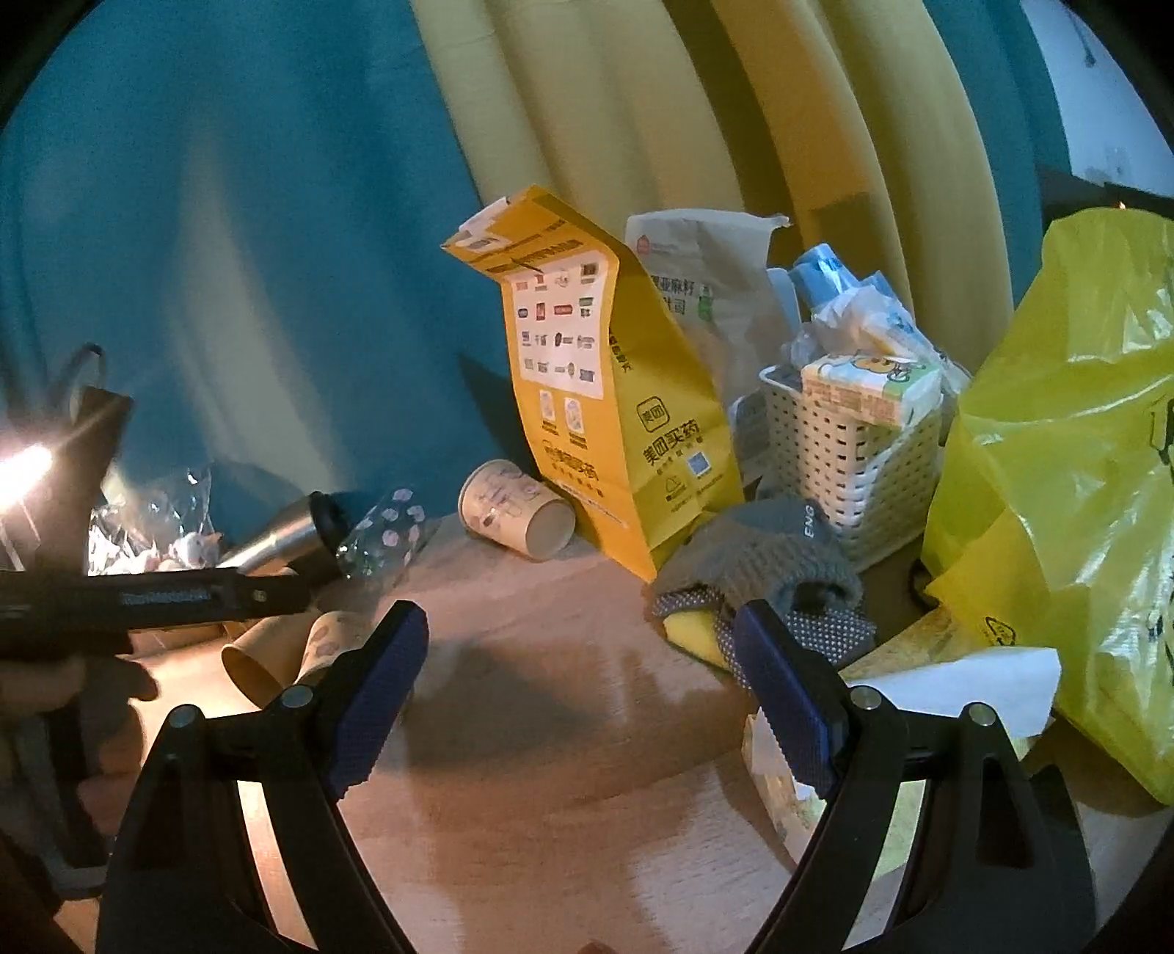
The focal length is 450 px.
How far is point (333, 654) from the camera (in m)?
0.229
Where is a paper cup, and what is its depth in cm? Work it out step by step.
Position in the image: (503, 505)
Endpoints: (465, 482), (569, 539)
Size in pixels = sqrt((569 - 465)^2 + (539 - 482)^2) = 119 px
Real size: about 10.3 cm
Depth = focal length * real size / size in pixels = 450 * 10.3 / 119 = 38.9 cm
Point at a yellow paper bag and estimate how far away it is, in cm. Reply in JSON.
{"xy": [625, 425], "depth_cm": 24.3}
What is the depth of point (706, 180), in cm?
37.0
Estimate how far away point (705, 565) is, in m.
0.227
